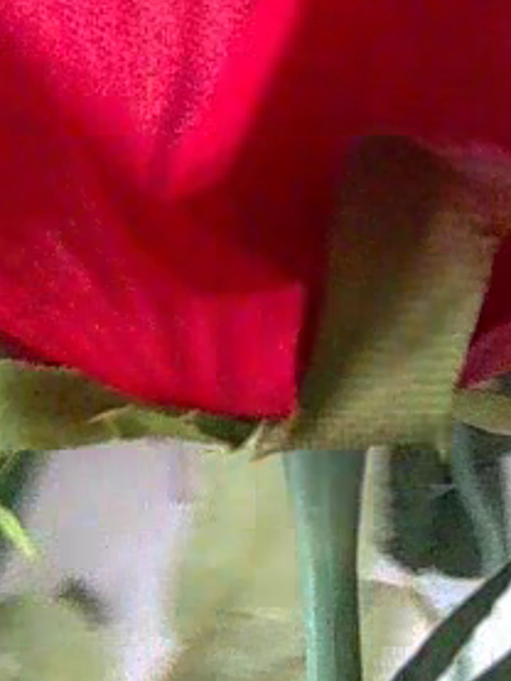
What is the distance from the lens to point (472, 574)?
286 millimetres

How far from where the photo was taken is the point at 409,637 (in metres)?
0.29

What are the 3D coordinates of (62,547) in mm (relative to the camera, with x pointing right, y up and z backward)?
(-53, -57, -275)

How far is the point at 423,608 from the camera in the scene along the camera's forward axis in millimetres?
287

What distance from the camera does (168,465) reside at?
0.919 ft

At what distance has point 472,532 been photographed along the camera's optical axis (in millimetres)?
286

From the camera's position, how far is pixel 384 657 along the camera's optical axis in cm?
28.6

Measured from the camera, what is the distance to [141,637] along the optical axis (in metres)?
0.28

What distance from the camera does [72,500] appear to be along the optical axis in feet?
0.90

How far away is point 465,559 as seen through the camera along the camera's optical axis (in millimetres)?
285
